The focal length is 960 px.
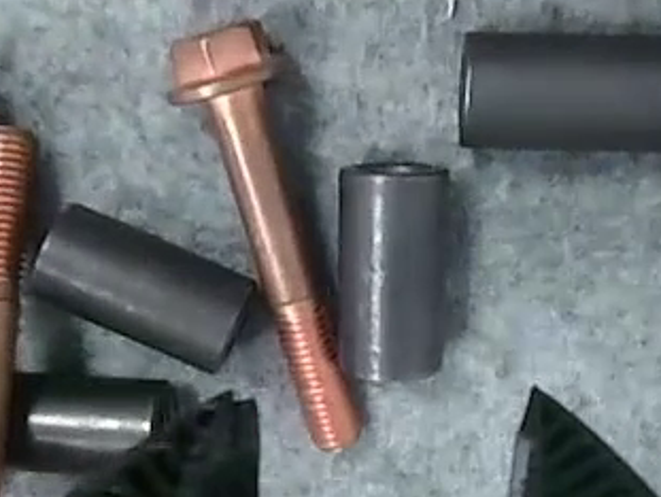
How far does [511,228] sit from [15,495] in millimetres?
107

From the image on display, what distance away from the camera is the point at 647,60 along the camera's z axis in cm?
14.3

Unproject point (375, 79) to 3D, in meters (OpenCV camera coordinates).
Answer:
(0.007, -0.028, 0.159)

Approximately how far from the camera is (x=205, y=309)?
0.518ft

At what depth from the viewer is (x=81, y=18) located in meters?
0.164

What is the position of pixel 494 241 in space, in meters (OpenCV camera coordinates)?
(0.028, -0.001, 0.163)

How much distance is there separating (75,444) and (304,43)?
79mm

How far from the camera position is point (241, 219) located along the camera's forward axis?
0.168m

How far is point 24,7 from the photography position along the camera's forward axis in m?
0.165

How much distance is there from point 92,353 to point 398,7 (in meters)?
0.082

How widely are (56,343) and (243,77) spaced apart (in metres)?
0.065

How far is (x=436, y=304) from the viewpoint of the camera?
0.156m

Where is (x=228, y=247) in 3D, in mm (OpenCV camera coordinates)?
(-18, 0, 169)

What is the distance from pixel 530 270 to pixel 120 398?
74 millimetres

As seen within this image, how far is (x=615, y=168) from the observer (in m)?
0.158

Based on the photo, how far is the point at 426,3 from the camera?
15.6cm

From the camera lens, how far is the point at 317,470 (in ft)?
0.579
